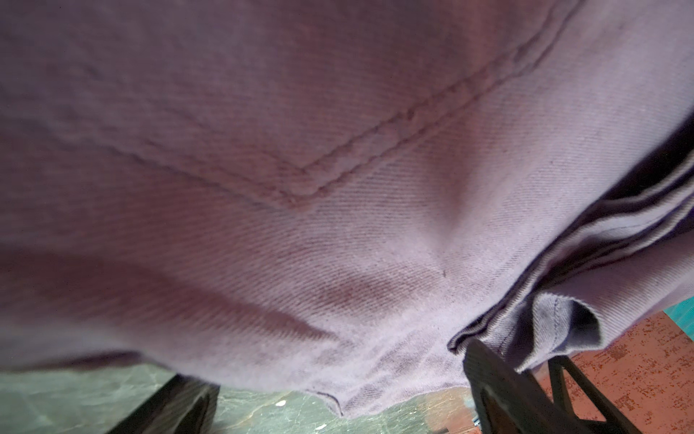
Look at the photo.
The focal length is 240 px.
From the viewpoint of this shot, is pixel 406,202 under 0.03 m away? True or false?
False.
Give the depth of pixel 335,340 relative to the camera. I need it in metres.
0.098
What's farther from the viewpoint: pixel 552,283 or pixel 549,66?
pixel 552,283
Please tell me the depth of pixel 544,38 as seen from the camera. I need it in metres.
0.066
